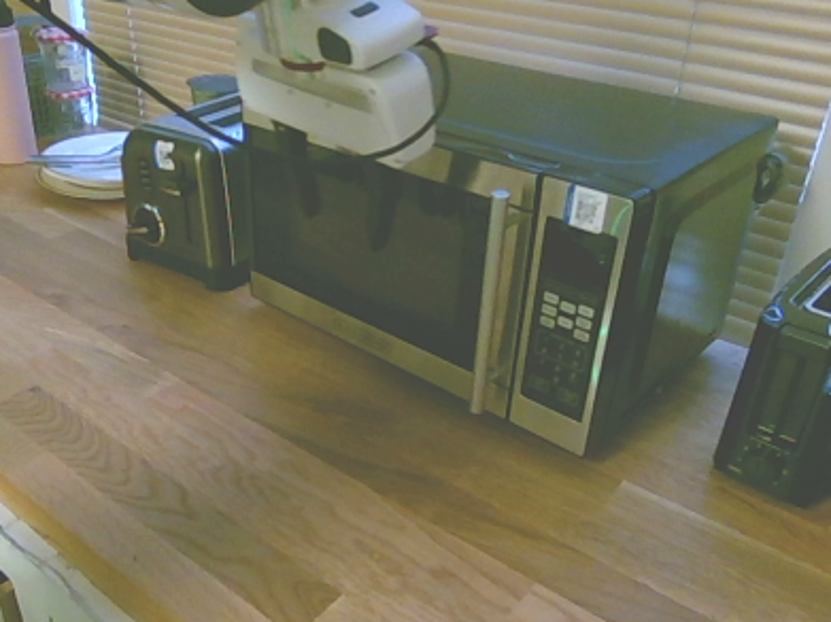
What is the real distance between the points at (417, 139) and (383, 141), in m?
0.025
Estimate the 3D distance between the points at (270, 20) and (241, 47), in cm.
10.4
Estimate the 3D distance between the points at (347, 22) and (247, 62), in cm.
15.1
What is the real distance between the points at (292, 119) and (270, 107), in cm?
2.8
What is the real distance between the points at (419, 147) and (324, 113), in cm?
9.0
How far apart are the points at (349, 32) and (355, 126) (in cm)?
7.9
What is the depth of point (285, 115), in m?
0.690
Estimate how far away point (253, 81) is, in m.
0.702
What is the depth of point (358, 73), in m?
0.574
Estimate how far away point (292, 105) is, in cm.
67.4
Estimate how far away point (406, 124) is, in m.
0.584
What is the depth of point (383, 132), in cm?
60.0
